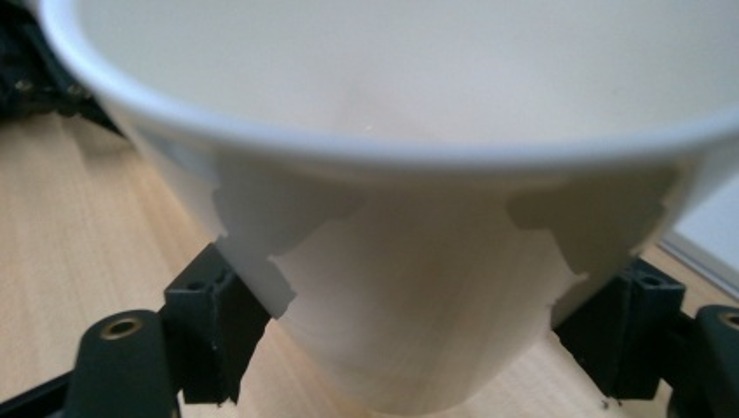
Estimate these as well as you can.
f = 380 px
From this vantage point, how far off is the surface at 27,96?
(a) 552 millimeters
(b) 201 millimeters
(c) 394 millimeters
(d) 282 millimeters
(b)
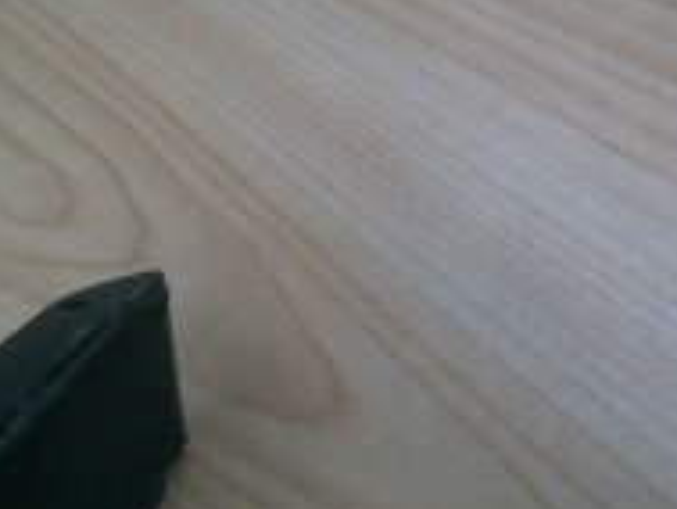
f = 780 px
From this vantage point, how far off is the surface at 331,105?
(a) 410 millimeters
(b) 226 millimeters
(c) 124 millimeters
(c)
